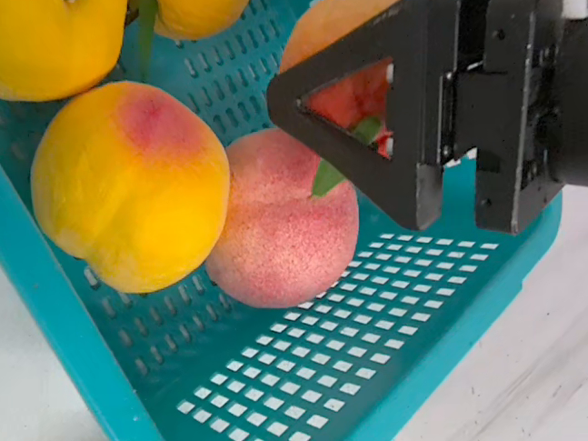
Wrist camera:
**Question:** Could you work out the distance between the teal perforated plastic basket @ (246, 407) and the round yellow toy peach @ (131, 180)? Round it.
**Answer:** About 4 inches apart.

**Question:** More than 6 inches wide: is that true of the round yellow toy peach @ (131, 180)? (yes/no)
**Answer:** No.

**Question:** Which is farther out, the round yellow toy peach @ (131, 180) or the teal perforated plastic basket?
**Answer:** The more distant is the teal perforated plastic basket.

